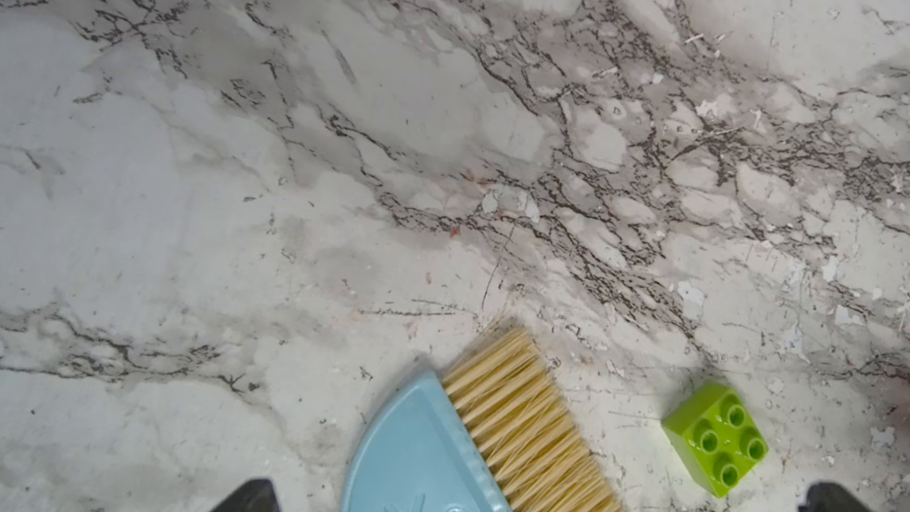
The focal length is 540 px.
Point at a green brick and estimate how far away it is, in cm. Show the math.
Pixel: (712, 431)
Opposite edges: (683, 463), (749, 414)
Size in pixels = sqrt((749 - 683)**2 + (463 - 414)**2) = 82 px
True size ~ 3.5 cm
Distance from the camera = focal length * true size / size in pixels = 540 * 3.5 / 82 = 23.0 cm
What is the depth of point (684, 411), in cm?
24.3
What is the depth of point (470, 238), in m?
0.236
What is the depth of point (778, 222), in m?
0.274
